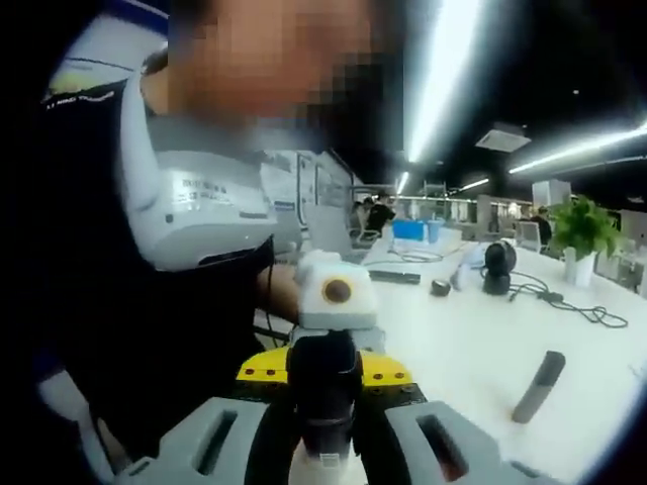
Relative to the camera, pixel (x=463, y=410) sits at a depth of 14.3cm.
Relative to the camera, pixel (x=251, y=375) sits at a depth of 7.3cm.
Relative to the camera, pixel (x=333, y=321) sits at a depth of 19.5cm.
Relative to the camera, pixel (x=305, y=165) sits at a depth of 305.2cm.
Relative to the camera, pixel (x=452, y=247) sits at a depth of 116.7cm.
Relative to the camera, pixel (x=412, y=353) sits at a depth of 26.5cm.
